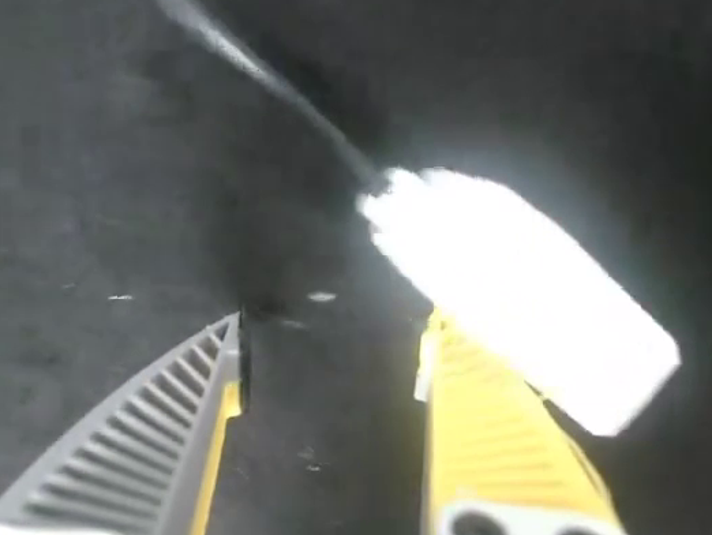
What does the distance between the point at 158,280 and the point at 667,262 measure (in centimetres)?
10.6

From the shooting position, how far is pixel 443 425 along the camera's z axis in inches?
3.78

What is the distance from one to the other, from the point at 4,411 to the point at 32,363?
0.60 inches

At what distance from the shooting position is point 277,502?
15.5cm

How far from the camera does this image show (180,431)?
0.094 m

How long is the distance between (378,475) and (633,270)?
7.5 cm

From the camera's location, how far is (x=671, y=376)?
14.7 cm

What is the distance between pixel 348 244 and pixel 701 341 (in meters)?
0.081

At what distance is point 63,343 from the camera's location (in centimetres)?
13.2

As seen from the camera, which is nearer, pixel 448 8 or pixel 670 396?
pixel 448 8

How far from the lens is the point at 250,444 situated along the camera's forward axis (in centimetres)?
14.7

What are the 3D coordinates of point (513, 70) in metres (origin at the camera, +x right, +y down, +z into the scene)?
(0.029, -0.036, 0.116)

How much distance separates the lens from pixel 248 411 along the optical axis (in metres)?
0.143

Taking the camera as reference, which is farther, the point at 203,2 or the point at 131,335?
the point at 131,335

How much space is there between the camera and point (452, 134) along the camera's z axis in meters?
0.120

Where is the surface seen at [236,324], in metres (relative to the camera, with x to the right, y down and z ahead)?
(-0.024, 0.011, 0.123)

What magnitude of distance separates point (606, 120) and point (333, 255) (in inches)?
2.30

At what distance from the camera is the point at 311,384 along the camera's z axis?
141mm

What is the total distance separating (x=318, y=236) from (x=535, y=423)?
54mm

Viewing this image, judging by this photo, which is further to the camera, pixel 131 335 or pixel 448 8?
pixel 131 335

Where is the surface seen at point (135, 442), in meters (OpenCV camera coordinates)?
(-0.032, 0.026, 0.090)
